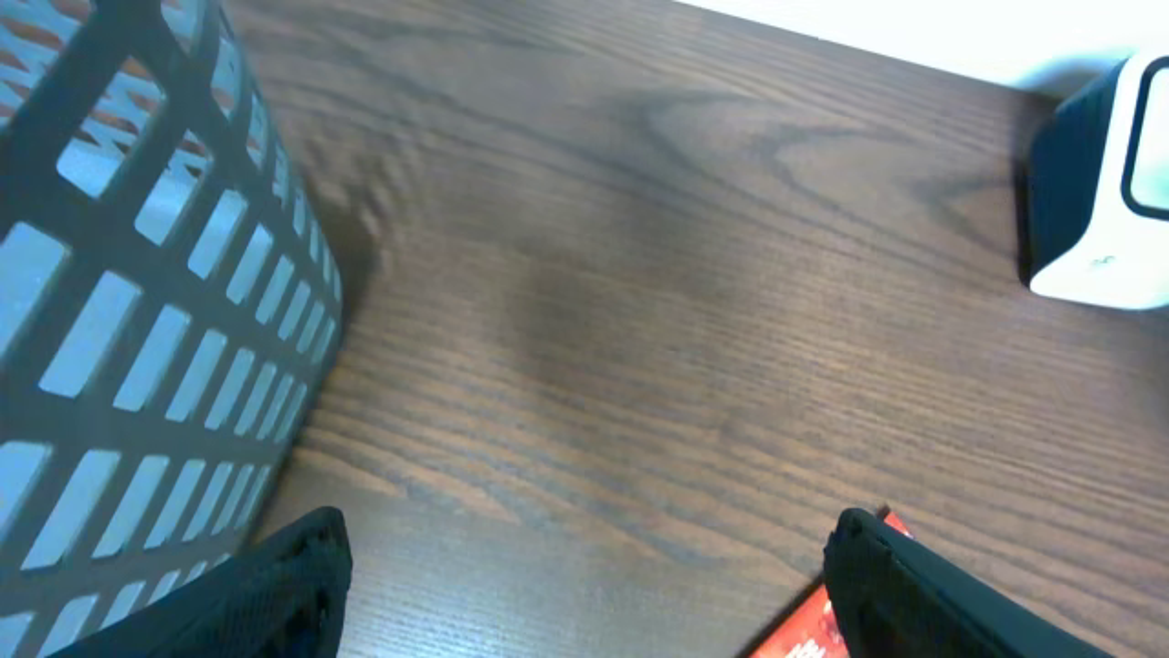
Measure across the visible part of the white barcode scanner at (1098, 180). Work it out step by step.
True span ≈ 12.8 cm
Endpoints: (1098, 79), (1098, 304)
Span in pixels = 304 - 79 = 225 px
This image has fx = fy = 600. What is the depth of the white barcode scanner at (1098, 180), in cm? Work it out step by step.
Depth = focal length * true span / span in pixels = 600 * 12.8 / 225 = 34.1 cm
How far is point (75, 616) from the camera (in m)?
0.147
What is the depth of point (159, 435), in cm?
15.6
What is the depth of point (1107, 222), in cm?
31.0
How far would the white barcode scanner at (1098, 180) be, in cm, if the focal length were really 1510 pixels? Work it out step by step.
Depth = focal length * true span / span in pixels = 1510 * 12.8 / 225 = 85.9 cm
